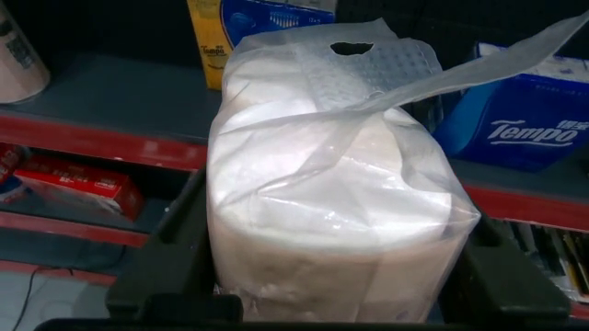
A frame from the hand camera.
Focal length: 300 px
Query: What distance separates pixel 86,103 from the camera? Tell me briefly.
Result: Pixel 86,103 appears at a camera distance of 0.412 meters.
Query: Compute the depth of pixel 34,103 in camera coordinates. Tell me briefly.
Result: Pixel 34,103 has a depth from the camera of 0.403 meters.
Query: Can you tell how far pixel 150,224 is from the camera? Tell me briefly.
Result: Looking through the camera, pixel 150,224 is about 0.757 meters away.
Query: Work out how far pixel 61,100 is from the camera's viewpoint. Tell me briefly.
Result: From the lens, pixel 61,100 is about 0.411 meters away.
Query: What's the distance to pixel 72,79 from the camera position? Tell me briefly.
Result: Looking through the camera, pixel 72,79 is about 0.436 meters away.
